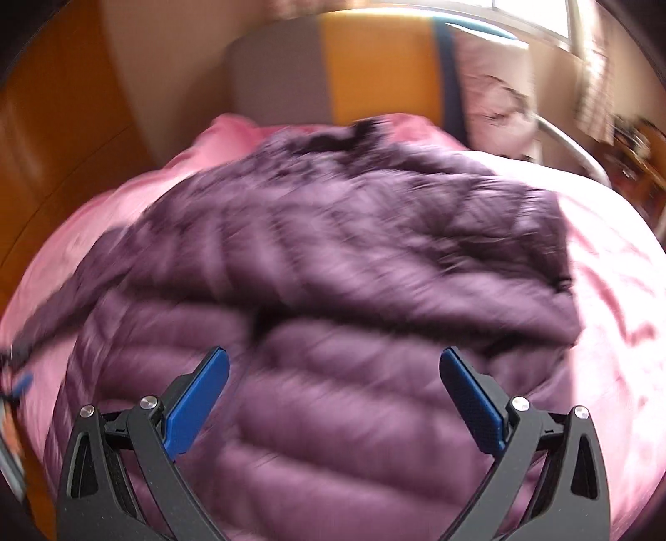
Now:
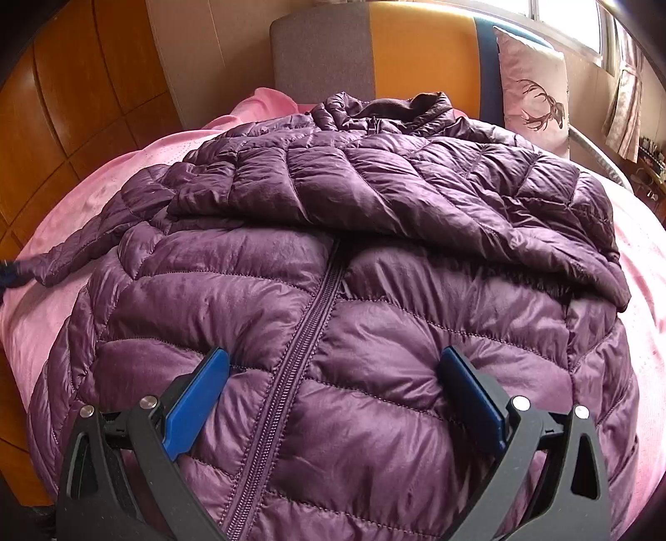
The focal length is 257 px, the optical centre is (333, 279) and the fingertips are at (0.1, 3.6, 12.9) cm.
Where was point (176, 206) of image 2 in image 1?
[133, 279]
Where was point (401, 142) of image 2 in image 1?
[328, 191]
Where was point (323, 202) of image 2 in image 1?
[242, 282]
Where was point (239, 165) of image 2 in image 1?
[183, 232]
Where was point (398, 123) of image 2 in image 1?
[338, 156]
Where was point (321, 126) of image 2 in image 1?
[261, 173]
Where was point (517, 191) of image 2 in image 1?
[448, 231]
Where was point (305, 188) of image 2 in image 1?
[229, 265]
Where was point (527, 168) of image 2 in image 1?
[461, 202]
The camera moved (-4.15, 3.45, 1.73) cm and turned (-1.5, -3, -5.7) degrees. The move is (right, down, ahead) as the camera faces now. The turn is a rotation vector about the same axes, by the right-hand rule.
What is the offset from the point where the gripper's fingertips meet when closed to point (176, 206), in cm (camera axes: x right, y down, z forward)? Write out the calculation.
In image 1: (133, 279)
Lens distortion: too large to triangulate
Depth ≈ 16.8 cm
Right of the camera ≈ -12.3 cm
Down from the camera ≈ -5.7 cm
From the fingertips = (right, down, depth) - fingertips = (-12.3, -5.7, 16.8) - (0.1, 3.6, 12.9) = (-12.4, -9.3, 3.9) cm
Between the fingers? no
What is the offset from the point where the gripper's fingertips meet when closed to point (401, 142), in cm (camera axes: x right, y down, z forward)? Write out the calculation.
In image 1: (328, 191)
Lens distortion: too large to triangulate
Depth ≈ 18.0 cm
Right of the camera ≈ 5.5 cm
Down from the camera ≈ -11.0 cm
From the fingertips = (right, down, depth) - fingertips = (5.5, -11.0, 18.0) - (0.1, 3.6, 12.9) = (5.4, -14.6, 5.1) cm
Between the fingers? no
